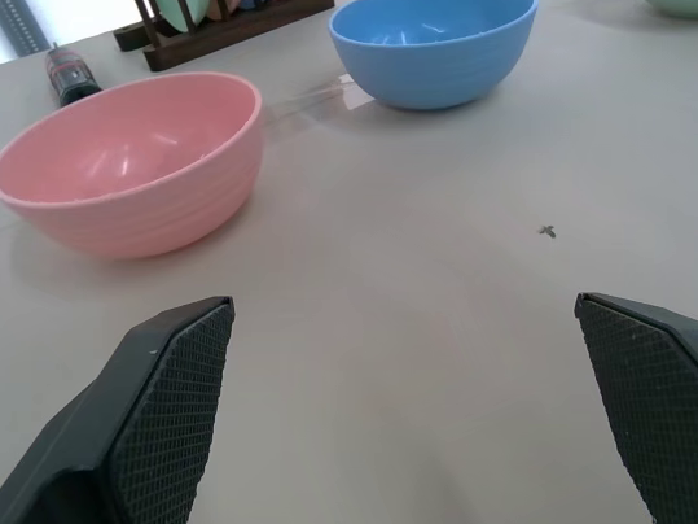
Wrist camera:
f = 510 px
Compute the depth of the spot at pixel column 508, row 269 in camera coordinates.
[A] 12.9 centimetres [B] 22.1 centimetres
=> B
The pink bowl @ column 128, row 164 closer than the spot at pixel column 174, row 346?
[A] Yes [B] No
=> B
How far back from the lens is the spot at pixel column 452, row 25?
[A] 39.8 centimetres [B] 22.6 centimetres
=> A
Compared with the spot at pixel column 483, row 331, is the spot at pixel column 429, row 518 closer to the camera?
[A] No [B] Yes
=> B
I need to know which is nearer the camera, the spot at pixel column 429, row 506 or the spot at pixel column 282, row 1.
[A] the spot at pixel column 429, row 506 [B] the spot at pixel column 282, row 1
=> A
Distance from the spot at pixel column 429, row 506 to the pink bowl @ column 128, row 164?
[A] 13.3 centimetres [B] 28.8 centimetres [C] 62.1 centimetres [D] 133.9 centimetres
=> B
